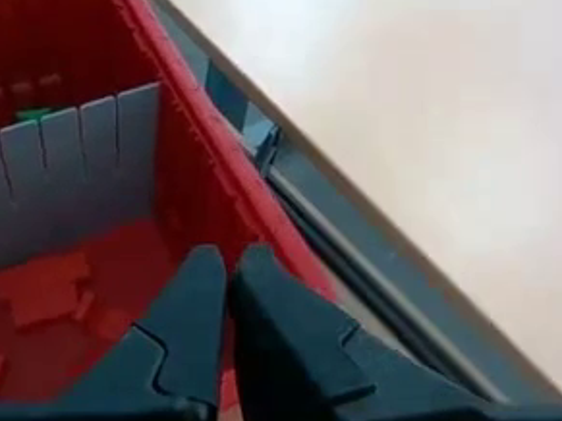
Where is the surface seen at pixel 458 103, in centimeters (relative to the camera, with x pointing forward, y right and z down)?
(77.2, 20.3, -12.7)

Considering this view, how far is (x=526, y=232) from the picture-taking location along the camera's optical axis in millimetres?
677

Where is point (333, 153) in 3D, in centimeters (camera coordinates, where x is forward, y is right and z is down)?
(68.7, 5.3, -6.1)

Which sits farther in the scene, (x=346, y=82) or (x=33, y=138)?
(x=346, y=82)

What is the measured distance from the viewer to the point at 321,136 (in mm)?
699

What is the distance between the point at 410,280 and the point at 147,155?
0.961 feet

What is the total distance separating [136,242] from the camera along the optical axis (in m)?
0.61

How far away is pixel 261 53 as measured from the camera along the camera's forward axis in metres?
0.76

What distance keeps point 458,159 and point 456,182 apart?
3.5 cm

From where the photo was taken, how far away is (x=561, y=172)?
2.414 ft

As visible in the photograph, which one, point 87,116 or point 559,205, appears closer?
point 87,116

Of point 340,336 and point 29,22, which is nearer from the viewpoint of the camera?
point 340,336

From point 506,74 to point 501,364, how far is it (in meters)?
0.37

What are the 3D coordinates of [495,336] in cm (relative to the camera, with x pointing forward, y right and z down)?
(61.1, 18.8, 11.2)

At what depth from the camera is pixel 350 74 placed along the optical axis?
0.77 meters

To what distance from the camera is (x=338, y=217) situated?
69.6cm

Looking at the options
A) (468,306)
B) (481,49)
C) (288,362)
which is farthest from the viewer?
(481,49)

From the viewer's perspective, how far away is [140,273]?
1.941 feet

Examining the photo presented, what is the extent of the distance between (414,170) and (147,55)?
1.063 ft

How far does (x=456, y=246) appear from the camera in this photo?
0.65m

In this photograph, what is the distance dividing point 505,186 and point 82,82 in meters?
0.45

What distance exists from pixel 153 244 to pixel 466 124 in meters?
0.38

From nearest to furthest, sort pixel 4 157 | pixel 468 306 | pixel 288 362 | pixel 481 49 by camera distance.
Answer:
1. pixel 288 362
2. pixel 4 157
3. pixel 468 306
4. pixel 481 49
